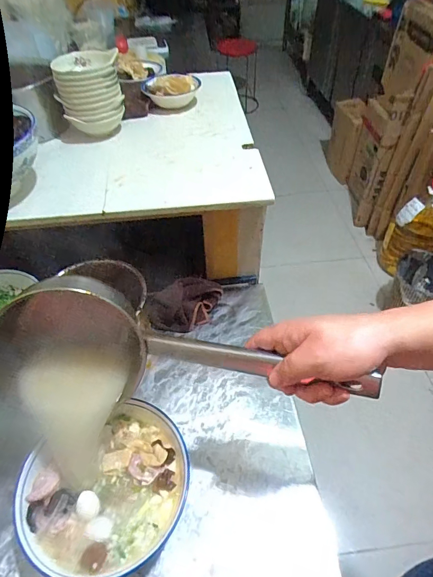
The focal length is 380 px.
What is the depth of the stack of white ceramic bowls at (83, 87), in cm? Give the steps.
Endpoints: (92, 49), (92, 137)
Real span ≈ 16.2 cm
Span in pixels = 137 - 49 = 88 px
Depth = focal length · real span / span in pixels = 380 · 16.2 / 88 = 70.0 cm
